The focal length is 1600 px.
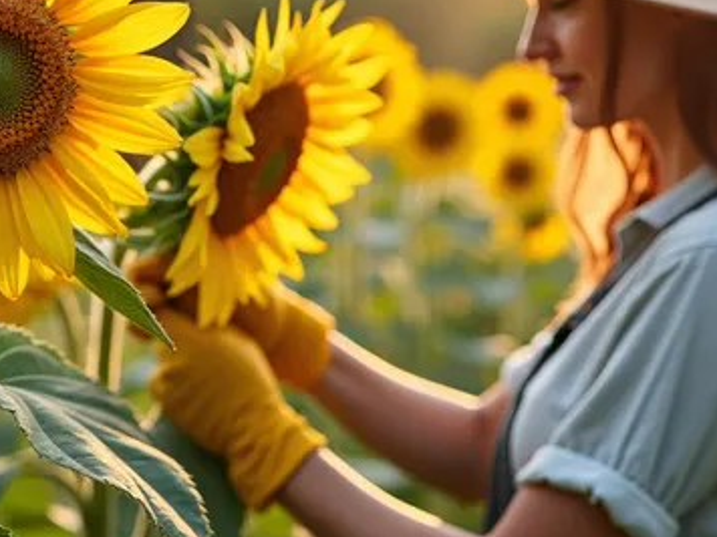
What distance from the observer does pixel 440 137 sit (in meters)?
5.44

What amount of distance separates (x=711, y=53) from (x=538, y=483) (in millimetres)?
656

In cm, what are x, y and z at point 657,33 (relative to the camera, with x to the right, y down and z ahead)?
(41, -32, 221)

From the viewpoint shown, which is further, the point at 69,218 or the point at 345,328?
the point at 345,328

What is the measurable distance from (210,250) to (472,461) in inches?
38.2

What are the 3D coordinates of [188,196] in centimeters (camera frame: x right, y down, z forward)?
(-17, -7, 163)

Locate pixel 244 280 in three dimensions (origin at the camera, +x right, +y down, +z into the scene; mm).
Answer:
(-128, 14, 1795)

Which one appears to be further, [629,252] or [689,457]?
[629,252]

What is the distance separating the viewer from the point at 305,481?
1985 millimetres

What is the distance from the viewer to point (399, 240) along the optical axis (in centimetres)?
556

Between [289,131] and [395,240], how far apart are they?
3777 millimetres

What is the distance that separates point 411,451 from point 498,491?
269mm

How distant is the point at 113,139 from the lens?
1.35 meters

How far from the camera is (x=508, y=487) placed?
7.47 feet

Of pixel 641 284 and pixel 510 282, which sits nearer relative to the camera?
pixel 641 284

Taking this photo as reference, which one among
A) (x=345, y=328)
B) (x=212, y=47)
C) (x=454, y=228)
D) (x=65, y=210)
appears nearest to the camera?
(x=65, y=210)

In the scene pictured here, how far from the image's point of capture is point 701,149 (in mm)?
2224

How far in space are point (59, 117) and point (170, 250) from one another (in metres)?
0.43

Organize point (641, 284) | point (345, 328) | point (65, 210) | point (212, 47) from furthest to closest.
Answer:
point (345, 328) → point (641, 284) → point (212, 47) → point (65, 210)

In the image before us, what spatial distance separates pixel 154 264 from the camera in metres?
1.81

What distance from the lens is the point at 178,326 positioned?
1.90 meters

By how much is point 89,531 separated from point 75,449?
59 cm

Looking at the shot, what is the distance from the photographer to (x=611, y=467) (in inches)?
77.3
